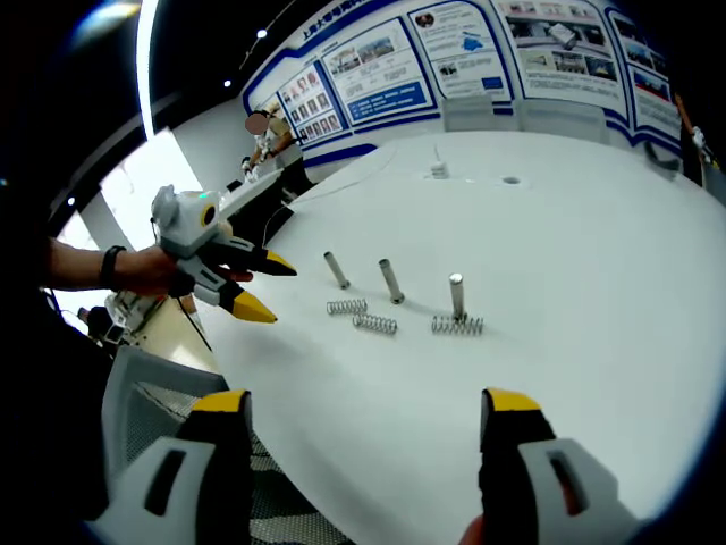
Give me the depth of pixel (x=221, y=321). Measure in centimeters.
39.5 cm
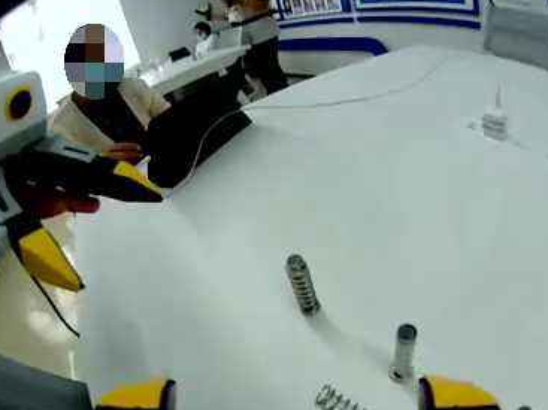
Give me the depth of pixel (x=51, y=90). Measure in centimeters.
304.7 cm
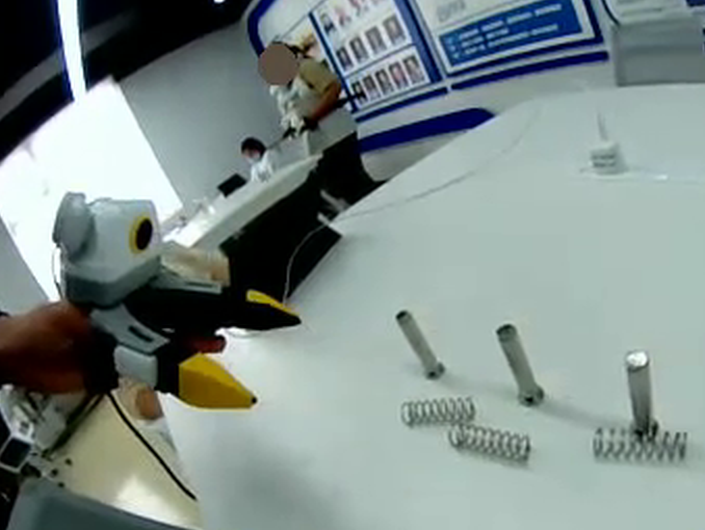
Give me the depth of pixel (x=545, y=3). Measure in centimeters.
191.2 cm
